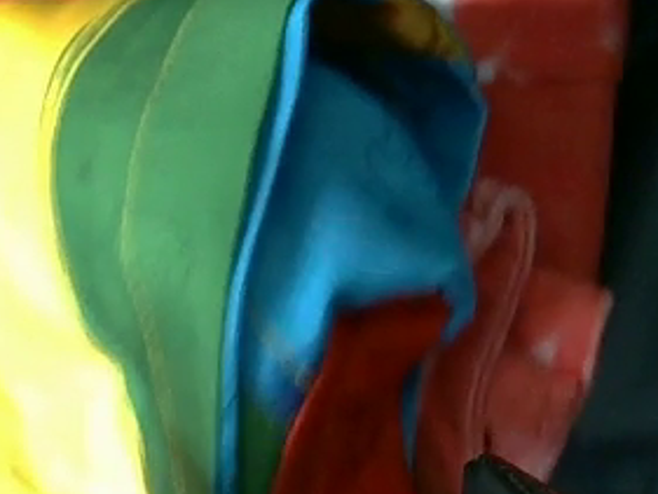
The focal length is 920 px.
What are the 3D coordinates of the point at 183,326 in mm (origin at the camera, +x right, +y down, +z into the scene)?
(-22, 12, 134)

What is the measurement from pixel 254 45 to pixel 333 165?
0.77 inches

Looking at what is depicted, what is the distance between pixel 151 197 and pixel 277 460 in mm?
44

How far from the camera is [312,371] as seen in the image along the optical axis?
0.13 metres

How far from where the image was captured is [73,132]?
0.15 m

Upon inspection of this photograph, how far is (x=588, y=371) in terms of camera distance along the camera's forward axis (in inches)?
6.49

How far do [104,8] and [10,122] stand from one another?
1.14 inches

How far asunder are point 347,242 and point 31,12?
3.74 inches

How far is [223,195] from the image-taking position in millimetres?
128

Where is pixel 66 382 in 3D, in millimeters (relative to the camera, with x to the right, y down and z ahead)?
(-53, 27, 178)

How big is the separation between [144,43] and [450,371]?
0.244ft

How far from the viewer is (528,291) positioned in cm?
16.5

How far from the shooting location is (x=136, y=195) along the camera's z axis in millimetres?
140

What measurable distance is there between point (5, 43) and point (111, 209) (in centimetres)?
5.6

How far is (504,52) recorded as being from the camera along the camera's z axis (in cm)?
17.4

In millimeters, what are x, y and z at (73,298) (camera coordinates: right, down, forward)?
(-47, 9, 162)

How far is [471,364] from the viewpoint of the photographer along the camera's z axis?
0.16 m

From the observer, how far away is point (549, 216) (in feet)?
0.56
